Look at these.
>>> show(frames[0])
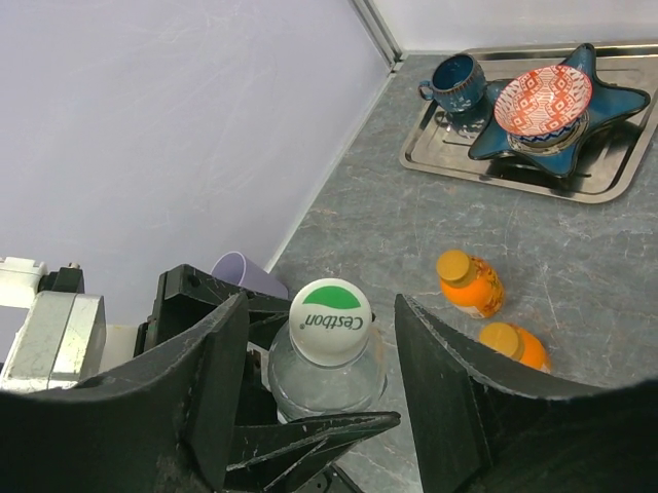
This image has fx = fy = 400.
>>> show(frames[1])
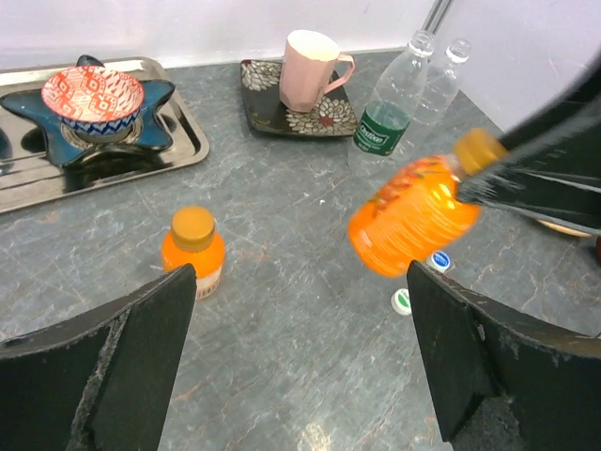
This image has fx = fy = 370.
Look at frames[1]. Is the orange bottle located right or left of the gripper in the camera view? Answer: right
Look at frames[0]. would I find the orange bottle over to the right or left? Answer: right
